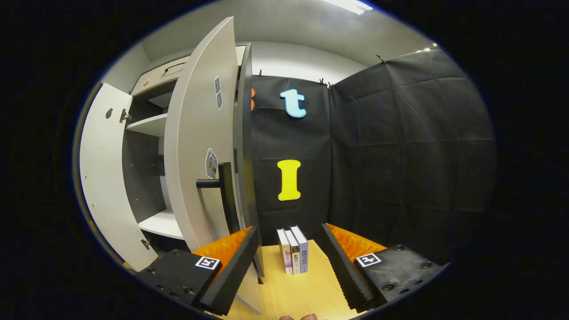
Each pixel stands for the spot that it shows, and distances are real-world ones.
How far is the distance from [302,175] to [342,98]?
31.92 inches

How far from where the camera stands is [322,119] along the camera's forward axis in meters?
1.158

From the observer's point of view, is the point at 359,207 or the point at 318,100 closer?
the point at 359,207

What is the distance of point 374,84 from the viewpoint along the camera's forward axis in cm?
70.8

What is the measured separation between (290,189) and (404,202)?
803 millimetres

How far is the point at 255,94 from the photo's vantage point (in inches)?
39.32

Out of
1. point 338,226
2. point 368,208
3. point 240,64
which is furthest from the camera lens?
point 338,226

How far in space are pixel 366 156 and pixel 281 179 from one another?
0.637 meters

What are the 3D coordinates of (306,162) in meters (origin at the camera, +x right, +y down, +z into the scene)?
(0.166, -0.005, 1.107)

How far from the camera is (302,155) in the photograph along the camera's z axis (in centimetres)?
109.9

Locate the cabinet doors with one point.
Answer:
(200,133)

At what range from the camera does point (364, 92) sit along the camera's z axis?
2.643ft

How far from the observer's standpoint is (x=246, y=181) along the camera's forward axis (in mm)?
362

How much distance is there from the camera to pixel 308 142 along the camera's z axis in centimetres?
111.5

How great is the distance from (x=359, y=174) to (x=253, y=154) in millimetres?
768

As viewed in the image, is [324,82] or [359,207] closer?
[359,207]

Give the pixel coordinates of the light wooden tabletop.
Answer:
(293, 296)

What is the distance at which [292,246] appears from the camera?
44.7 centimetres

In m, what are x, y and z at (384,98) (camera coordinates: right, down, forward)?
(0.635, -0.473, 0.663)
